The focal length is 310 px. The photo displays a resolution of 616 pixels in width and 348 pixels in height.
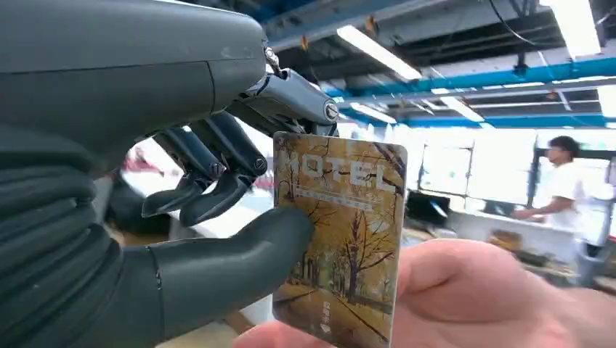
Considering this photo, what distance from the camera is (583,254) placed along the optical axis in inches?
56.61

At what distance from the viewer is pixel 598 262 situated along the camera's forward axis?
4.537 feet

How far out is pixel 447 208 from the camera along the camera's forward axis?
2836 mm

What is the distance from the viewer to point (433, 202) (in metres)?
2.864

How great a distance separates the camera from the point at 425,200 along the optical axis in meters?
2.921

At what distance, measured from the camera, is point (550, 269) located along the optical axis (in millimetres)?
1856
